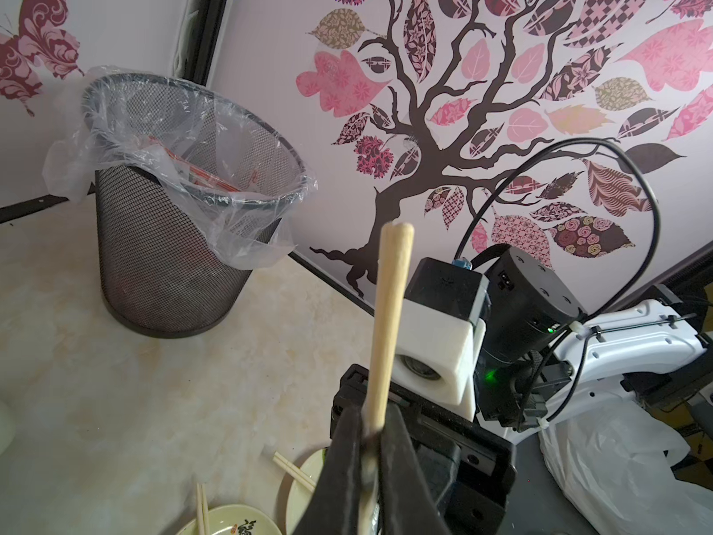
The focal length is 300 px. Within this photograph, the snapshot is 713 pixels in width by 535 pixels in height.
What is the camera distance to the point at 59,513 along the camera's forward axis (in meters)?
0.304

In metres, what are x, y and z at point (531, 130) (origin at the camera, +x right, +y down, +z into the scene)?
(0.326, -0.239, 0.537)

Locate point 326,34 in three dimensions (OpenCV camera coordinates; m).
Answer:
(-0.056, -0.412, 0.551)

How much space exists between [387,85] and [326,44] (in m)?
0.136

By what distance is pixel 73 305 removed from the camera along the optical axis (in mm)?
418

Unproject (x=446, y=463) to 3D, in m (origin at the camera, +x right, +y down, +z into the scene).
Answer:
(0.043, 0.087, 0.144)

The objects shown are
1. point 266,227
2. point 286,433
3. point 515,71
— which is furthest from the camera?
point 515,71

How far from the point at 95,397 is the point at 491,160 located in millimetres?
704

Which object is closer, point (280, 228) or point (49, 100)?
point (280, 228)

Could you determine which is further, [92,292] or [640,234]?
[640,234]

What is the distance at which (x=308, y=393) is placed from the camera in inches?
20.32

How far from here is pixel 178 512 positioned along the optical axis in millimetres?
345

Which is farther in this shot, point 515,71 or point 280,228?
point 515,71

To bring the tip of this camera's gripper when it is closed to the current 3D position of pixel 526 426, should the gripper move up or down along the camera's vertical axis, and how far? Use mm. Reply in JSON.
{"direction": "down", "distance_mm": 76}

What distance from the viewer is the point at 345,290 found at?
2.574ft

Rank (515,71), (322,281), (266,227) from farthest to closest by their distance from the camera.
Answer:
(322,281)
(515,71)
(266,227)

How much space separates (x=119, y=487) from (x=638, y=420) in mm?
918

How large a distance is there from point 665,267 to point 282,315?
77.8cm

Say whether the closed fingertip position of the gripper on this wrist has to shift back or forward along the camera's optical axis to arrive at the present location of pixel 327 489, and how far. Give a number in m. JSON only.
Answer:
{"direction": "back", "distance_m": 0.031}

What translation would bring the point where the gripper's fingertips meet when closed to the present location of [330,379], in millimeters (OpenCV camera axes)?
(-49, 144, 459)

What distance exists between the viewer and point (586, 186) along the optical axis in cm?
55.6

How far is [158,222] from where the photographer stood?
323 millimetres

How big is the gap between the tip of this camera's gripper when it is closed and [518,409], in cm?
19.4

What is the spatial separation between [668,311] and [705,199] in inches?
15.51

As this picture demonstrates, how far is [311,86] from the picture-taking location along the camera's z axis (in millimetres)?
602

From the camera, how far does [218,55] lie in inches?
24.51

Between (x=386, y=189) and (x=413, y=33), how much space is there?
0.890 feet
